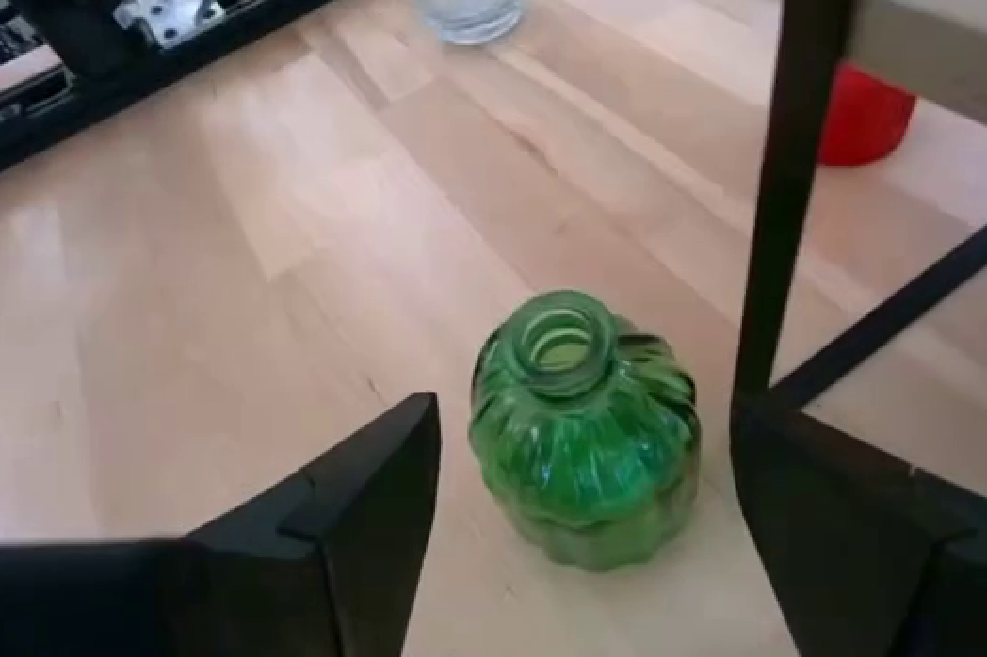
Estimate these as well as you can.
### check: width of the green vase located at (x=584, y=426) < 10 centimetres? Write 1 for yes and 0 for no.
1

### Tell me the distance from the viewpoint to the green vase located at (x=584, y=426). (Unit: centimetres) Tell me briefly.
In this image, the depth of the green vase located at (x=584, y=426) is roughly 14.9 centimetres.

